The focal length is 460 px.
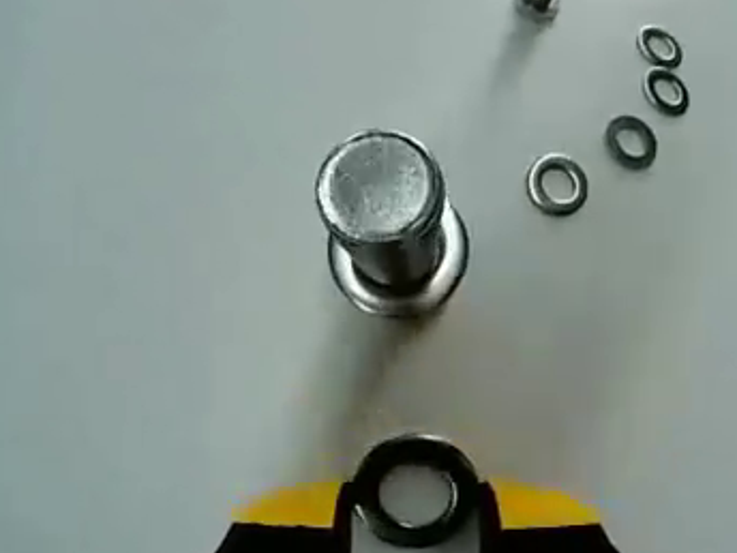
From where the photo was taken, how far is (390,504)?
12.4 cm

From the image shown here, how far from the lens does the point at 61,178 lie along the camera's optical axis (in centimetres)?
15.0

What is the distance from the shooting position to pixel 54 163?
0.151 meters

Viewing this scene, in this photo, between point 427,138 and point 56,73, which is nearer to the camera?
point 427,138

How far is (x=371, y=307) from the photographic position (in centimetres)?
12.7

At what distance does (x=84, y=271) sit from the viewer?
14.3cm

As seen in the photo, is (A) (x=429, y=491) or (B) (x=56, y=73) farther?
(B) (x=56, y=73)

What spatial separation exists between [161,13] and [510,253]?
169mm

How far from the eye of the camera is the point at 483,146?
0.133 m

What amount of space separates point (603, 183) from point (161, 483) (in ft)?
0.579

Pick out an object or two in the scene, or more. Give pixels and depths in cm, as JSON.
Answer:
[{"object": "broad white round table", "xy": [82, 193], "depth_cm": 14.7}, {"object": "thick threaded stud", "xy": [386, 217], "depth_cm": 6.6}, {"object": "dark washer", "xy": [416, 494], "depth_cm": 12.3}]

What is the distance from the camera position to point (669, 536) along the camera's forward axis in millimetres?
111

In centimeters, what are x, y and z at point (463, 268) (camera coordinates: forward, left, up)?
(12.8, -2.7, 0.2)

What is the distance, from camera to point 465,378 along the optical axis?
0.126 m

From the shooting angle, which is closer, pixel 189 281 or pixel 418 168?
pixel 418 168

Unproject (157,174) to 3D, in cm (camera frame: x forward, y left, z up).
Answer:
(14.4, 7.4, 3.5)

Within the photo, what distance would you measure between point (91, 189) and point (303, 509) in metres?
0.136

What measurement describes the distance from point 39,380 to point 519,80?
0.685ft
